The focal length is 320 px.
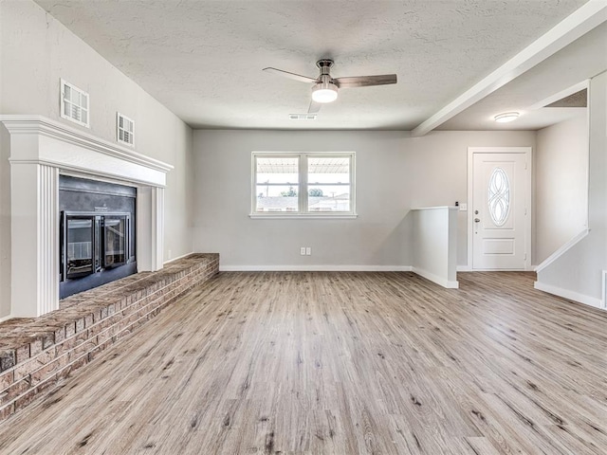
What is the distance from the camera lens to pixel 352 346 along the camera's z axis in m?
2.37

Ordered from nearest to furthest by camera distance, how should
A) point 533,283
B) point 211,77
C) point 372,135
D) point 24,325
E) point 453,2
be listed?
point 24,325 < point 453,2 < point 211,77 < point 533,283 < point 372,135

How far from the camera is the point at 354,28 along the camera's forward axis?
2518mm

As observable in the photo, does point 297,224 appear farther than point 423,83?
Yes

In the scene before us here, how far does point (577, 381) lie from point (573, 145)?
15.3ft

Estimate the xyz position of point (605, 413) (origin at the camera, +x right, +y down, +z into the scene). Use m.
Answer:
(1.49, 0.92, 1.56)

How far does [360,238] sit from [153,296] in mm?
3635

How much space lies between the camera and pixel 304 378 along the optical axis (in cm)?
189

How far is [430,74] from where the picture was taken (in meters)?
3.37

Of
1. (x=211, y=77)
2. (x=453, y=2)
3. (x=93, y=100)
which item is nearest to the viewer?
(x=453, y=2)

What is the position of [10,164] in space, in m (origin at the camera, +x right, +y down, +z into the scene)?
(-1.83, -0.40, 1.98)

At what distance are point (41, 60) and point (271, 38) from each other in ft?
5.58

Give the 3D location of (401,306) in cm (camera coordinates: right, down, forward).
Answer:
(106, 86, 343)

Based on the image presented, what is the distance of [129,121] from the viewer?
3469 mm

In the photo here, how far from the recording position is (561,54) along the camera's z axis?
2.98 m

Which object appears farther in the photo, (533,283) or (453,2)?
(533,283)

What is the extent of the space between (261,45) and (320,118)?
2.23 meters

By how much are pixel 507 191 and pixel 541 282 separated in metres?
2.08

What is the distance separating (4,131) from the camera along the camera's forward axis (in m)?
1.95

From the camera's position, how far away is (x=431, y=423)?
148cm

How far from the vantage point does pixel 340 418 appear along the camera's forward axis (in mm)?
1519

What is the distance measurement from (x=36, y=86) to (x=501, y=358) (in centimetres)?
374

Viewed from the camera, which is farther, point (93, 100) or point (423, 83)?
point (423, 83)
